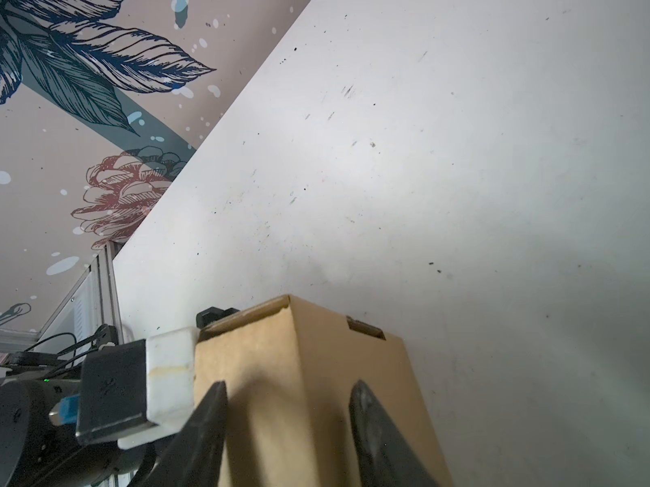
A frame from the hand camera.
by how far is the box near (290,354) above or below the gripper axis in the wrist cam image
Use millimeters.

13 millimeters up

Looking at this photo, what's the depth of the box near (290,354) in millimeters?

Approx. 94 millimeters

